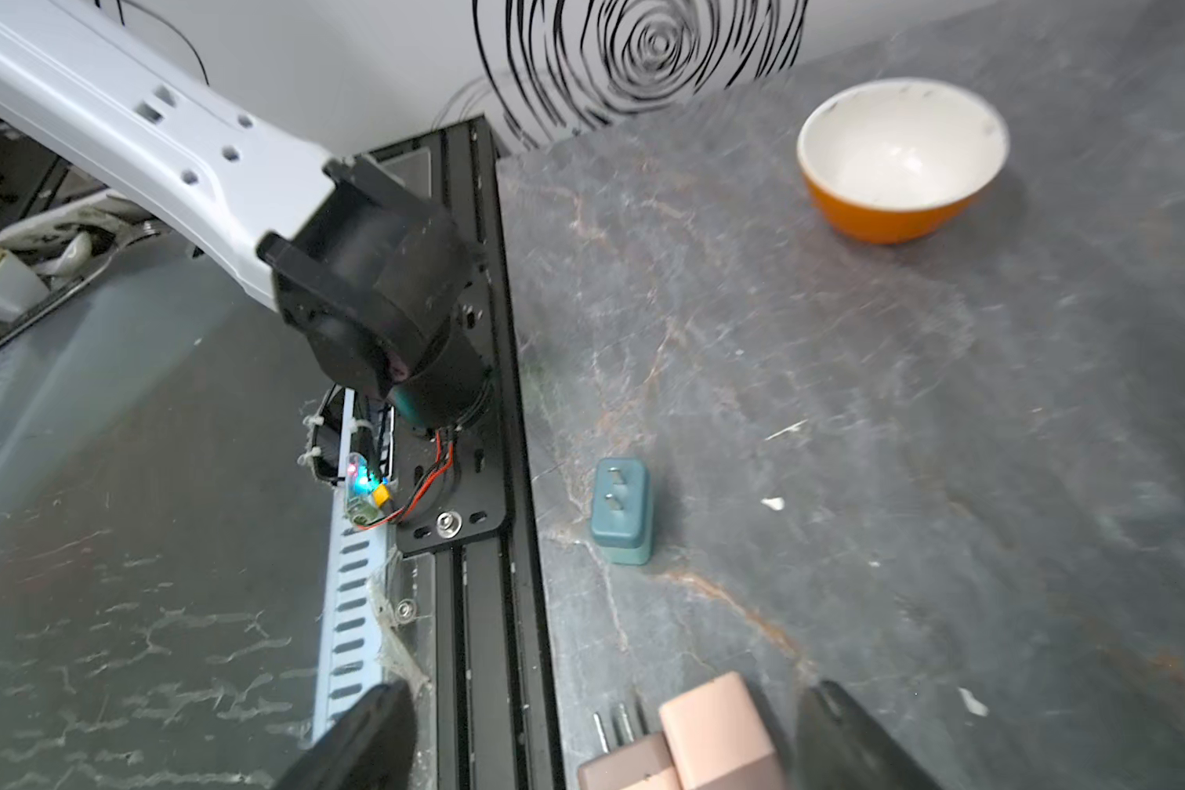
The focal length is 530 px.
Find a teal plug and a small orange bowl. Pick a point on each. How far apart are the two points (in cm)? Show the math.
Teal plug: pixel (622, 480), depth ~ 26.3 cm
Small orange bowl: pixel (904, 144), depth ~ 36.4 cm
Difference across the image ~ 28.6 cm
Depth difference = 36.4 - 26.3 = 10.1 cm
Distance = sqrt(difference across the image**2 + depth difference**2) = sqrt(28.6**2 + 10.1**2) = 30.3 cm
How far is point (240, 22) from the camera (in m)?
0.441
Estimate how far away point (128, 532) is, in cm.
36.6
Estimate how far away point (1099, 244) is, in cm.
33.1
